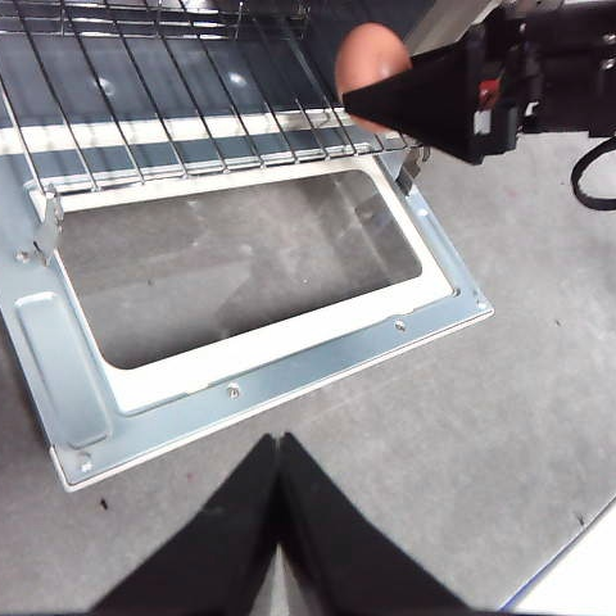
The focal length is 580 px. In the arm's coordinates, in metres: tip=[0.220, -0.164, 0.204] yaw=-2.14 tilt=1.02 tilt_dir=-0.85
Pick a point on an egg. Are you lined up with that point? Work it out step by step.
Egg: pixel (370, 60)
Going straight down, the gripper lands at: (117, 592)
Gap right in the picture ≈ 0.077 m
Gap up in the picture ≈ 0.256 m
Picture right, in the arm's axes = (cos(yaw), sin(yaw)) = (cos(-2.14), sin(-2.14)) = (-0.539, -0.842)
Picture up, in the arm's axes = (-sin(yaw), cos(yaw)) = (0.842, -0.539)
Move = gap right × picture right + gap up × picture up = 0.077 × (-0.539, -0.842) + 0.256 × (0.842, -0.539) = (0.174, -0.203) m
Goal = tip + move = (0.220, -0.164) + (0.174, -0.203) = (0.394, -0.367) m
Length of the move = √(0.174² + (-0.203)²) = 0.267 m
Lined up (within 0.02 m)? 0.267 ≥ 0.02, so no
